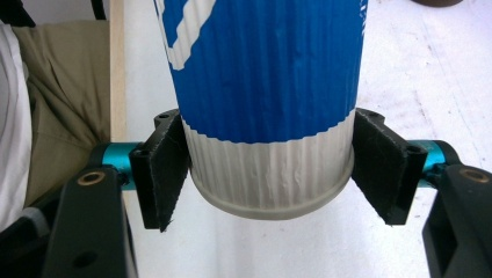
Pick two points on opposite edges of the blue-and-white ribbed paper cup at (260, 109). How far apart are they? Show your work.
Actual size ≈ 5.6 cm
Edges: (180, 109), (353, 109)
Size in the image = 353 - 180 = 173 px
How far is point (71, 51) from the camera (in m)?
0.31
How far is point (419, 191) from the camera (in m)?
0.21
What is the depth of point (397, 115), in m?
0.23
